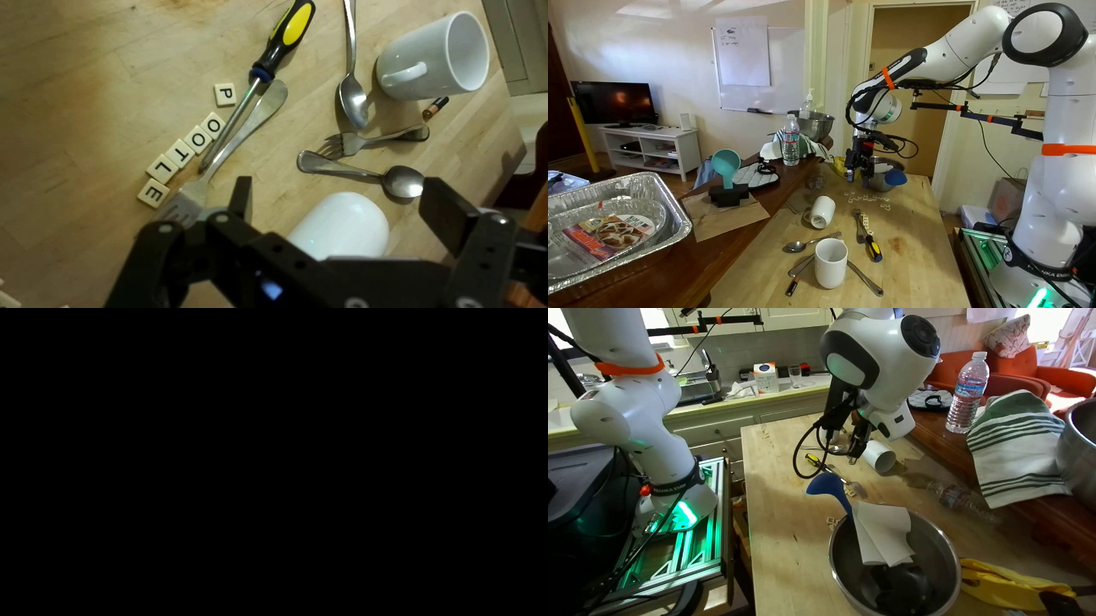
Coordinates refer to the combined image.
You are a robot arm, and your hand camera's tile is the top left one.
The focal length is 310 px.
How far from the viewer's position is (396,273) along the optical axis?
0.296 ft

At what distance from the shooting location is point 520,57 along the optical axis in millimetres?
837

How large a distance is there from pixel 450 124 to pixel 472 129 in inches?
2.40

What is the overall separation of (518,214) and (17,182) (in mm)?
708

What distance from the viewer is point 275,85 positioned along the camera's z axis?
12.33 inches

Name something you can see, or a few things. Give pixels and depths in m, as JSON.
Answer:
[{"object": "screwdriver", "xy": [265, 68], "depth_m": 0.285}, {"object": "mug", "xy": [432, 58], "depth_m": 0.312}, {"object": "counter", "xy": [77, 141], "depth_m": 0.228}, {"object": "cup", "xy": [345, 227], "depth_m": 0.277}]

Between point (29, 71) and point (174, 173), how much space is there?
12.0 centimetres

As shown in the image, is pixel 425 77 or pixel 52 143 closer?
pixel 52 143

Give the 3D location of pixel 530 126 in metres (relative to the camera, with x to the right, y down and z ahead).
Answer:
(0.605, -0.070, 0.749)

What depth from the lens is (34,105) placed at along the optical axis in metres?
0.214

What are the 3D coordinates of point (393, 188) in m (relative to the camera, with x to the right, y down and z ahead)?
(0.145, 0.040, 0.388)

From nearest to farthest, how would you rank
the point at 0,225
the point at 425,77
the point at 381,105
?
1. the point at 0,225
2. the point at 425,77
3. the point at 381,105

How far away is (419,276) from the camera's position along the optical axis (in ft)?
0.291

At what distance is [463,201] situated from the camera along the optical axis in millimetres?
129

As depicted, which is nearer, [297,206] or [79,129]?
[79,129]

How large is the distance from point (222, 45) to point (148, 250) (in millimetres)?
229

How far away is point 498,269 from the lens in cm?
8.3

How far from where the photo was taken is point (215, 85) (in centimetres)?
28.1
